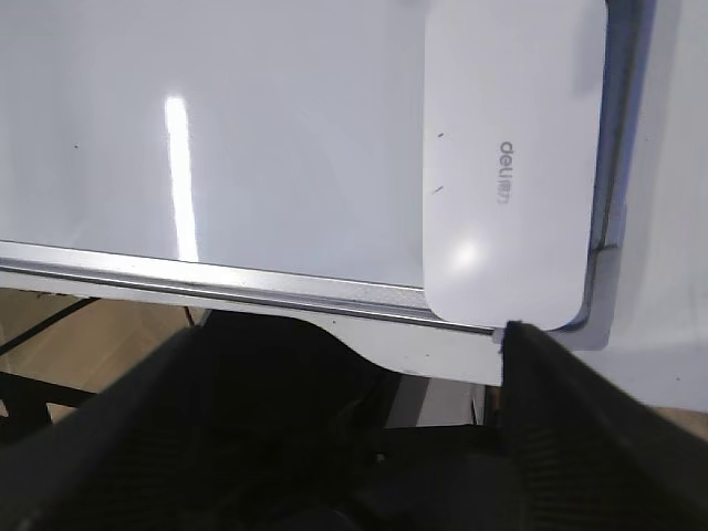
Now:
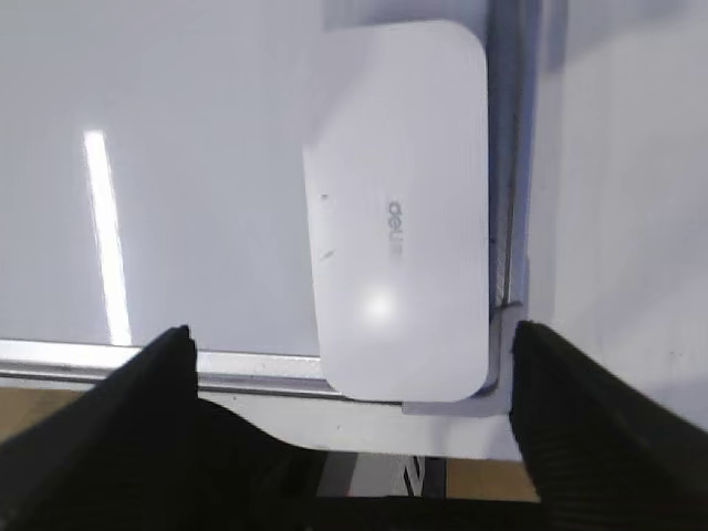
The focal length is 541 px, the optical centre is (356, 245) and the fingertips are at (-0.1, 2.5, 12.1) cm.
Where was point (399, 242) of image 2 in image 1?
[508, 179]
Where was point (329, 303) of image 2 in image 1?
[435, 234]
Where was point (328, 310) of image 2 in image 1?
[434, 240]
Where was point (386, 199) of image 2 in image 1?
[499, 140]
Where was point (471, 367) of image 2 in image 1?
[565, 302]
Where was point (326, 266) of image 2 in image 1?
[436, 199]
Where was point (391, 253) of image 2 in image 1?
[498, 192]
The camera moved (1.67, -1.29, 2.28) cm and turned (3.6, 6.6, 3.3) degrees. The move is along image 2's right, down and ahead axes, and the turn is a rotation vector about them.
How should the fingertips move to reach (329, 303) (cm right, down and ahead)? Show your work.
In image 1: (435, 234)
Lens distortion: small
With the camera's turn undone = (435, 234) rotated by (-3.6, -6.6, -3.3) degrees = (372, 265)
Shift in x = 372 - 329 = 43 px
Pixels from centre = 372 - 356 = 16 px
Depth = (focal length · move right - pixels from centre · move ahead) / shift = (541 · 1.67 - 16 · 2.28) / 43 = (903.47 - 36.48) / 43 = 866.99 / 43 = 20.2 cm
Right of the camera = (x - centre x) · depth / focal length = (329 - 356) · 20.2 / 541 = -1.0 cm
Down from the camera = (y - centre y) · depth / focal length = (303 - 245) · 20.2 / 541 = 2.2 cm
Offset = (right, down, depth) - fingertips = (-1.0, 2.2, 20.2) - (-0.1, 2.5, 12.1) = (-0.9, -0.3, 8.1) cm
Would closing now pinch that exact spot? no
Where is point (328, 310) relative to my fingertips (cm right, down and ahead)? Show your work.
In image 1: (434, 240)
Lens distortion: small
With the camera's turn undone = (434, 240) rotated by (-3.6, -6.6, -3.3) degrees = (372, 271)
Shift in x = 372 - 328 = 44 px
Pixels from centre = 372 - 356 = 16 px
Depth = (focal length · move right - pixels from centre · move ahead) / shift = (541 · 1.67 - 16 · 2.28) / 44 = (903.47 - 36.48) / 44 = 866.99 / 44 = 19.7 cm
Right of the camera = (x - centre x) · depth / focal length = (328 - 356) · 19.7 / 541 = -1.0 cm
Down from the camera = (y - centre y) · depth / focal length = (310 - 245) · 19.7 / 541 = 2.4 cm
Offset = (right, down, depth) - fingertips = (-1.0, 2.4, 19.7) - (-0.1, 2.5, 12.1) = (-0.9, -0.1, 7.6) cm
Would closing now pinch that exact spot? no
